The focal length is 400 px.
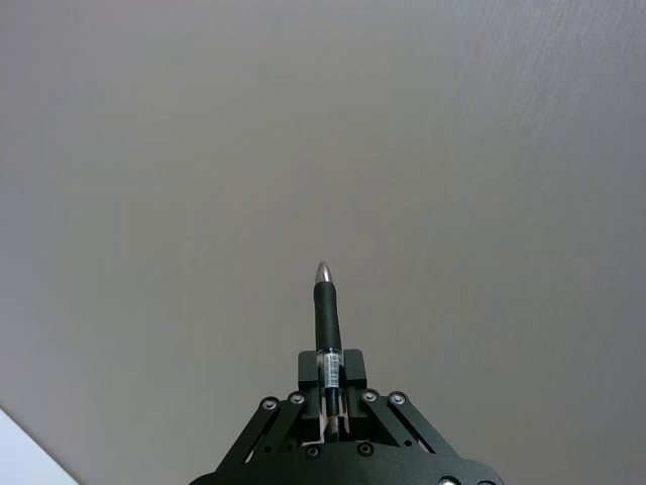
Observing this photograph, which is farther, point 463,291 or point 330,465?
point 463,291

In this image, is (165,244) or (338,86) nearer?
(338,86)

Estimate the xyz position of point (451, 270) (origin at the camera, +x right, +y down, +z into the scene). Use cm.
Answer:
(7.6, 1.6, 23.0)

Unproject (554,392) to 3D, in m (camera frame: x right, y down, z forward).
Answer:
(0.120, 0.077, 0.202)

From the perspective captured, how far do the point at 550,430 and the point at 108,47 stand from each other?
443mm

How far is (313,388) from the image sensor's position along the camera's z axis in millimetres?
145

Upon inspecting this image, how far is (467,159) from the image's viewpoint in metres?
0.236

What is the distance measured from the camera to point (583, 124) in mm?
215

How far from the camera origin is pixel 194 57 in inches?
12.69

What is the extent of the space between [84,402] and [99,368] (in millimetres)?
31

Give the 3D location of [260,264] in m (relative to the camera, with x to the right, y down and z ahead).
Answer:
(-0.041, 0.015, 0.278)

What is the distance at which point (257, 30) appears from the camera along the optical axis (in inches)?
11.90

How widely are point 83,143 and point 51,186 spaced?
0.167 feet

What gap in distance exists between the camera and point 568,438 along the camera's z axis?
7.77 inches

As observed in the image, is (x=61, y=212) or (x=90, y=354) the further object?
(x=61, y=212)

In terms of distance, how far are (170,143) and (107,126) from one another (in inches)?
2.93

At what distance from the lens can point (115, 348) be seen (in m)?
0.316

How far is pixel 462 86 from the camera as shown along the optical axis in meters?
0.242

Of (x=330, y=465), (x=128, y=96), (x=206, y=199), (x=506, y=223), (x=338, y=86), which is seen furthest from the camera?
(x=128, y=96)

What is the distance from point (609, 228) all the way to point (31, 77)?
505 millimetres

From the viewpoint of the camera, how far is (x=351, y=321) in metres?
0.248

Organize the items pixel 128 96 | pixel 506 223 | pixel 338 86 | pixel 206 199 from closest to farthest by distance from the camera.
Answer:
pixel 506 223
pixel 338 86
pixel 206 199
pixel 128 96

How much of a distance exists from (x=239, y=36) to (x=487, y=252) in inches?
9.58
